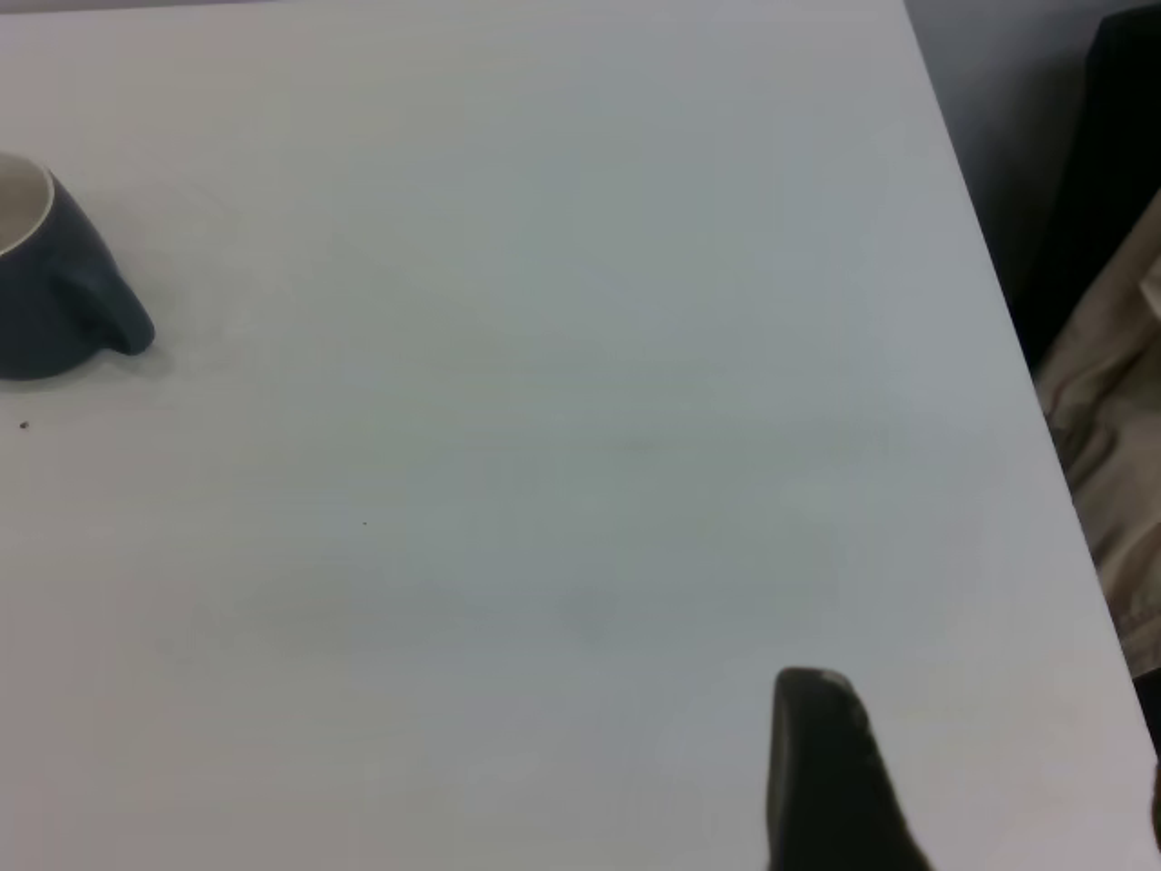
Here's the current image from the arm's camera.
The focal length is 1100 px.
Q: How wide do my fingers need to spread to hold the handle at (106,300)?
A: 0.026 m
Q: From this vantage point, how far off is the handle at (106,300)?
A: 0.548 m
